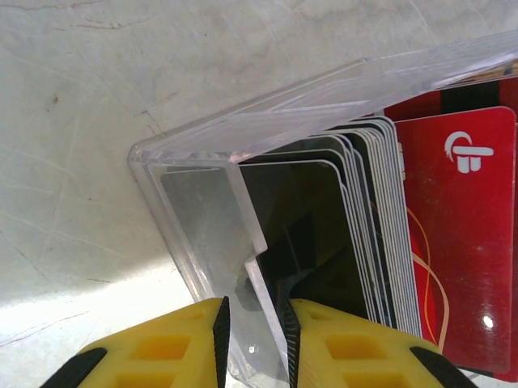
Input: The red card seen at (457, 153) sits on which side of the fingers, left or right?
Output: Right.
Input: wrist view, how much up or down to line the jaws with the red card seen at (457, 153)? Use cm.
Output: Up by 4.9 cm.
